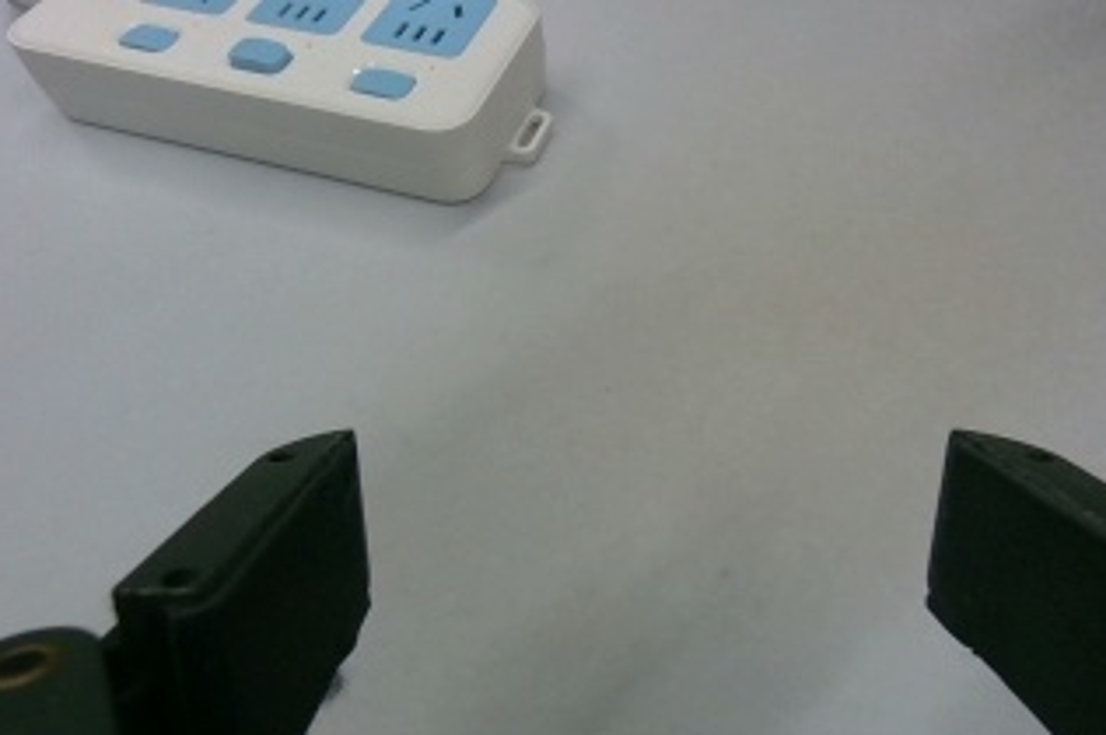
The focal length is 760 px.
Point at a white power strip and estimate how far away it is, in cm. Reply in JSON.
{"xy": [372, 92], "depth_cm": 22.1}
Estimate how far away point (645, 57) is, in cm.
27.7
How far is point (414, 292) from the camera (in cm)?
21.8
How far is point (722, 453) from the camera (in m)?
0.187
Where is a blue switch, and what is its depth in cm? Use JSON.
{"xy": [260, 57], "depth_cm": 22.8}
